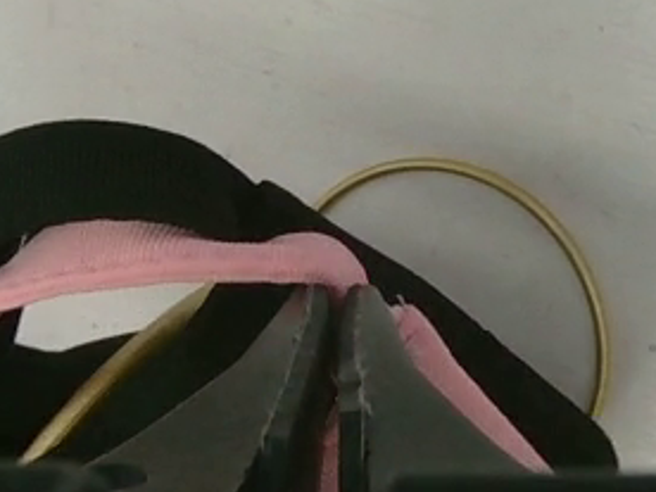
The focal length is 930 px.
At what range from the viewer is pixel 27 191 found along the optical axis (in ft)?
0.49

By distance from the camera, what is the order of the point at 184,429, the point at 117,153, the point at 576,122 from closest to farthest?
the point at 184,429 → the point at 117,153 → the point at 576,122

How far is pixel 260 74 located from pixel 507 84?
0.11m

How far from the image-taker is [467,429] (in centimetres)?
8.8

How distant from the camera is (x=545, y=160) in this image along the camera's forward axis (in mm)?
340

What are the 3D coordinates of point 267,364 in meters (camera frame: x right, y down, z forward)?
(-0.007, 0.013, 0.107)

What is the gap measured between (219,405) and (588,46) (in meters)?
0.27

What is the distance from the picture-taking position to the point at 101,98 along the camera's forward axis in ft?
1.45

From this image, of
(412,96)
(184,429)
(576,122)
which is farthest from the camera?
(412,96)

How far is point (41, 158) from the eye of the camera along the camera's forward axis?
0.489 ft

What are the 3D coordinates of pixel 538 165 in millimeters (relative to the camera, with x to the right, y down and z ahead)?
(78, -30, 342)

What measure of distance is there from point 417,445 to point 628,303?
0.27 meters

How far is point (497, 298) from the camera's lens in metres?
0.36

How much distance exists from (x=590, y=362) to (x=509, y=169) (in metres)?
0.08

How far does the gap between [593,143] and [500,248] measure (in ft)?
0.17

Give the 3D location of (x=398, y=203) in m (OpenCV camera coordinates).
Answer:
(0.028, -0.017, 0.373)

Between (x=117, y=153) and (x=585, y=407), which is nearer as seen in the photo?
(x=117, y=153)

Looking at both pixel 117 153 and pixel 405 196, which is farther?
pixel 405 196

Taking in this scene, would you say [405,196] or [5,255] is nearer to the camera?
[5,255]

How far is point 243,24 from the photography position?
39.7 centimetres

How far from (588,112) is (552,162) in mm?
22

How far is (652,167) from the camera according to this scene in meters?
0.32

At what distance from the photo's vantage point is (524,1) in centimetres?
33.5
